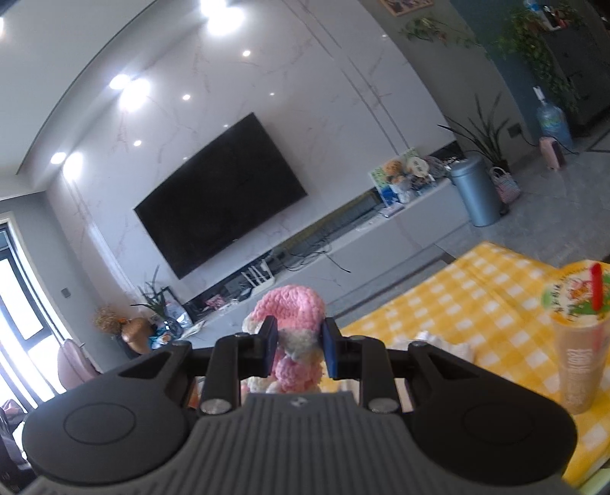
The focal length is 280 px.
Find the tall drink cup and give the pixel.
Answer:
(578, 355)

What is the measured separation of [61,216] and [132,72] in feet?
5.26

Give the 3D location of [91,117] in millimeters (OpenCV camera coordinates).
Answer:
(-1836, -1213, 1786)

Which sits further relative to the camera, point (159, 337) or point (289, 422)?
point (159, 337)

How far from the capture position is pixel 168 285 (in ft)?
7.26

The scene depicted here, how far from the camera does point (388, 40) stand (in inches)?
61.65

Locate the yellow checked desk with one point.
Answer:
(475, 305)

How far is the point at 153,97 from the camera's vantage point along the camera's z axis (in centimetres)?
178.3

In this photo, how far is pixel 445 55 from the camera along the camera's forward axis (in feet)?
5.11

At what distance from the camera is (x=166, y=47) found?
162.4 centimetres

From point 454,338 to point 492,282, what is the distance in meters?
0.16

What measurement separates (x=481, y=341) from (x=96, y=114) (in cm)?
286.4

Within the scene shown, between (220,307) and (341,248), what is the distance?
42.66 inches

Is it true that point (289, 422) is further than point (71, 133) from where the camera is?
No

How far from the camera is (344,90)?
5.631 ft

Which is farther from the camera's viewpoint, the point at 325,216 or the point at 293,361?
the point at 325,216

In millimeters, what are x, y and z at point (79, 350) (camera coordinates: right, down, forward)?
(-1446, 619, 1375)

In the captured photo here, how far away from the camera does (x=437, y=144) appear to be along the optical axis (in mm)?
1772

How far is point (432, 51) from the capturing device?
1.56 m
